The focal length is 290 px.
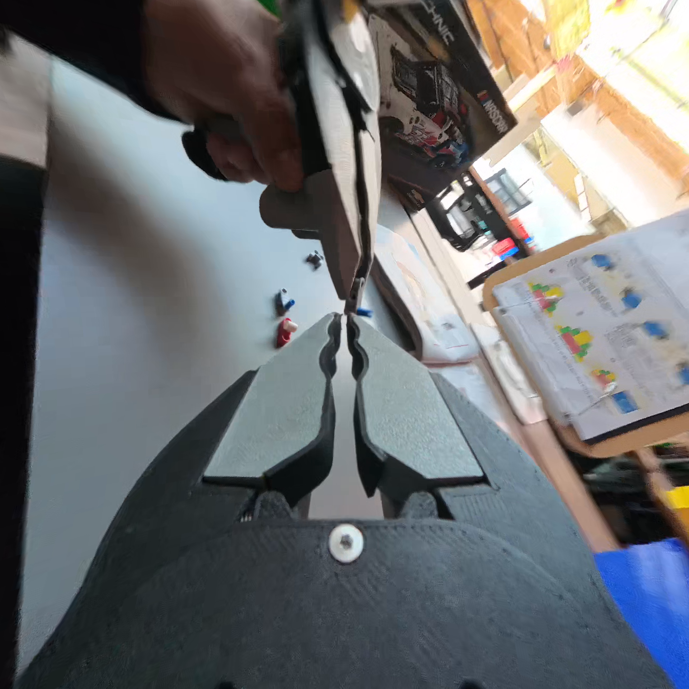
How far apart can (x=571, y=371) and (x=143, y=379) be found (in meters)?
0.57

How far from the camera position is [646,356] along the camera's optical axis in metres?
0.45

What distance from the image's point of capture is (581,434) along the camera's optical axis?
44.3 centimetres

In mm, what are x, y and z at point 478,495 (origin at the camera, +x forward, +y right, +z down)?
(61, 28, 32)

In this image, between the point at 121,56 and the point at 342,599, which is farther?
the point at 121,56

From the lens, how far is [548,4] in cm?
453.9

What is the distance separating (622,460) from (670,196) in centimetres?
565.9

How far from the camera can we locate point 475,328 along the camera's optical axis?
0.60 m

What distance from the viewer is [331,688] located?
0.04 metres

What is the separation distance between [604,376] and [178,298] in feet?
1.93

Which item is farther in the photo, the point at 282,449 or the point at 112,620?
the point at 282,449

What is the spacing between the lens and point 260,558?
0.156 ft

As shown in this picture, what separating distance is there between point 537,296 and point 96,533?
0.60 metres

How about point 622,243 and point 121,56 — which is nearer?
point 121,56

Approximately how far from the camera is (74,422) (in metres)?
0.12

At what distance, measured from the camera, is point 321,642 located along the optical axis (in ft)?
0.13

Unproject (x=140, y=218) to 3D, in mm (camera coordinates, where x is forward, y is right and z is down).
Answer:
(192, -135, -84)
